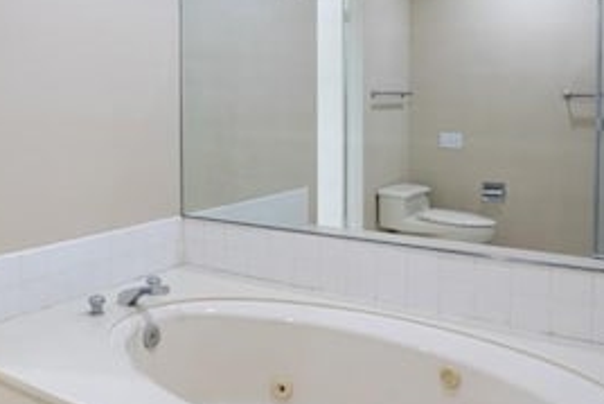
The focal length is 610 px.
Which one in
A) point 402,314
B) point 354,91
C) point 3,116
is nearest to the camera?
point 3,116

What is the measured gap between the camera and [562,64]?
2735 mm

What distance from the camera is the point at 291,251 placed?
2654 mm

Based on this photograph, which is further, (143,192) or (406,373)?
(143,192)

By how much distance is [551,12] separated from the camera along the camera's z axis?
2.75 metres

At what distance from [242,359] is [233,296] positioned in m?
0.24

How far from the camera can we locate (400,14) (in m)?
3.03

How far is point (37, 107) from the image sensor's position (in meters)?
2.07

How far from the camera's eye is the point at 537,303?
226 centimetres

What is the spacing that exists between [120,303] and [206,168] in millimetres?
922

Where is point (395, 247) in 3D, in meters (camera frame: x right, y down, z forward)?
(0.31, 0.16, 2.46)

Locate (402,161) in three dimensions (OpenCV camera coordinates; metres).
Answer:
(0.41, -0.20, 2.95)

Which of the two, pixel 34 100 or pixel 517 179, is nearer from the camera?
pixel 34 100

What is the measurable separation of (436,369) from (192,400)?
866 mm

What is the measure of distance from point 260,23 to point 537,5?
1.19 meters

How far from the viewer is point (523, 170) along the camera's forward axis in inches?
110

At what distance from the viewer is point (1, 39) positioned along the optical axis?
190cm

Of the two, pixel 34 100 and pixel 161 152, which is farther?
pixel 161 152

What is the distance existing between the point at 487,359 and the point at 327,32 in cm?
170

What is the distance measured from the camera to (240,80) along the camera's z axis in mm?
3029

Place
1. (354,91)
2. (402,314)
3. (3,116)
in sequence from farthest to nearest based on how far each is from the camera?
1. (354,91)
2. (402,314)
3. (3,116)

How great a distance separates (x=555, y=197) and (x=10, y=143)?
2.09 metres

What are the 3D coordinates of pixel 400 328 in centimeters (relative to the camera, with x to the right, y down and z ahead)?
(30, 42, 231)
